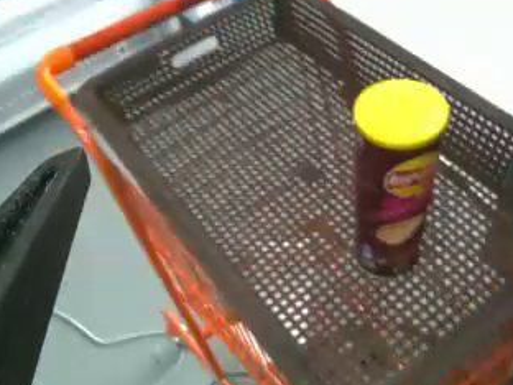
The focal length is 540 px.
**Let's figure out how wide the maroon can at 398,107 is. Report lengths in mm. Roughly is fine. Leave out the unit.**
61

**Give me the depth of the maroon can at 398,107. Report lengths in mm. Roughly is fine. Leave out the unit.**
419

